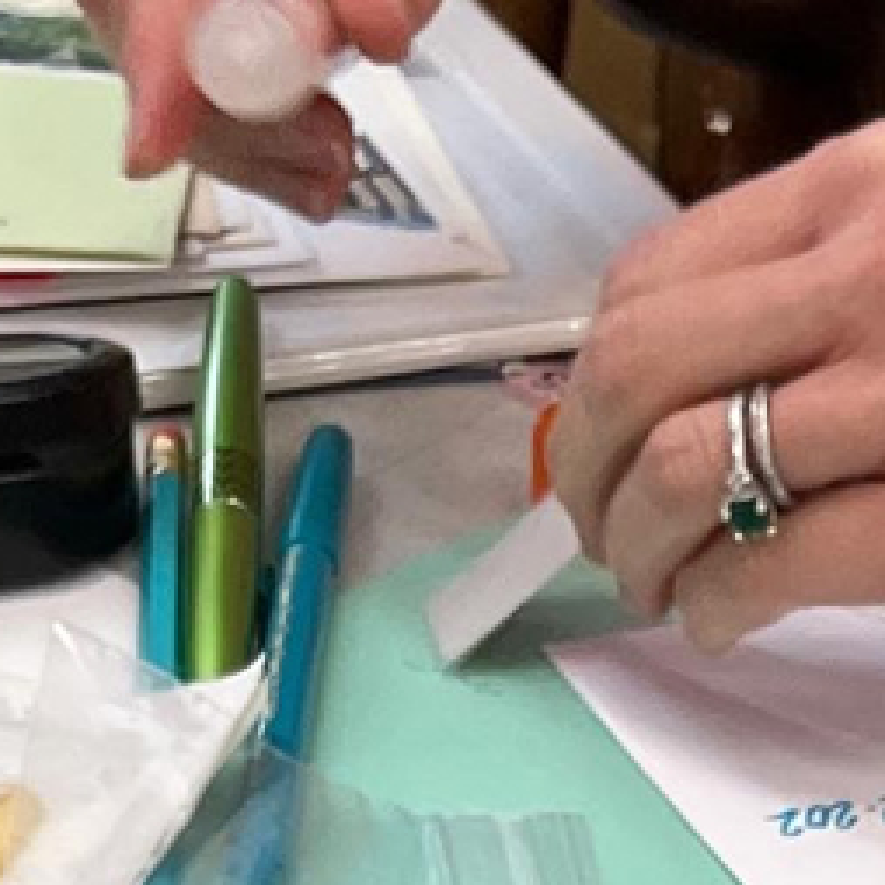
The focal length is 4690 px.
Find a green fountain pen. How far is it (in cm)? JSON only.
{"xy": [228, 486], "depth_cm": 84.2}
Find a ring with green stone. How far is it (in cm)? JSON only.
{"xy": [743, 482], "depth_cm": 78.6}
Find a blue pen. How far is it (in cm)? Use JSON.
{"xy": [165, 660], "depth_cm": 81.1}
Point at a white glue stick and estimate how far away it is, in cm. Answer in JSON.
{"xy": [263, 47], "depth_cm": 81.4}
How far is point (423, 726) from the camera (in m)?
0.811
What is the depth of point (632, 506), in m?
0.798
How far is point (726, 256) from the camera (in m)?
0.799
